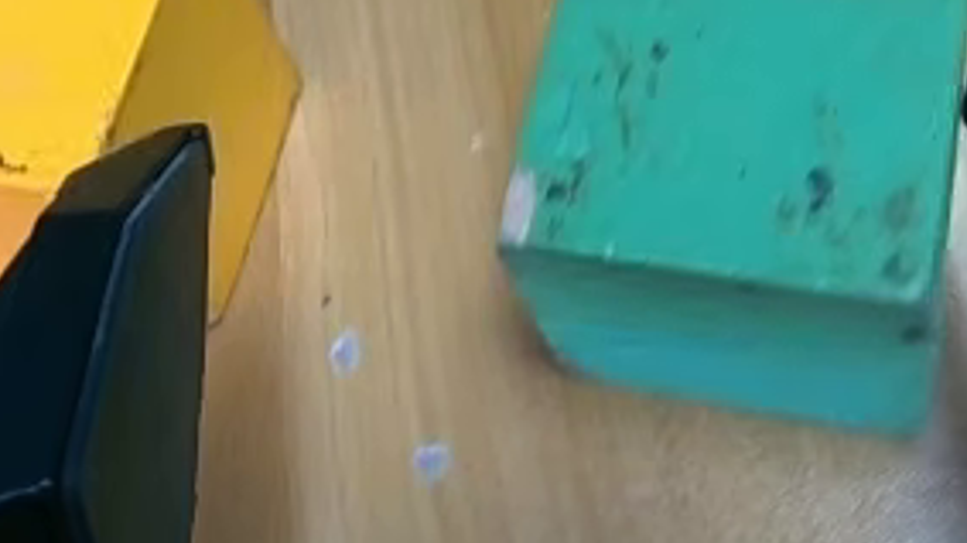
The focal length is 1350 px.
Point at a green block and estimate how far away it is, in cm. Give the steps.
Location: (743, 158)
Endpoints: (519, 139), (954, 182)
Size in the image = √((954 − 519)² + (182 − 139)²) = 437 px
Real size ≈ 3.9 cm
Distance from the camera = focal length × real size / size in the image = 1350 × 3.9 / 437 = 12.0 cm
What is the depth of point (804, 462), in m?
0.145
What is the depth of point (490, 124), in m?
0.179
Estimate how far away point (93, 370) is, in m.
0.084
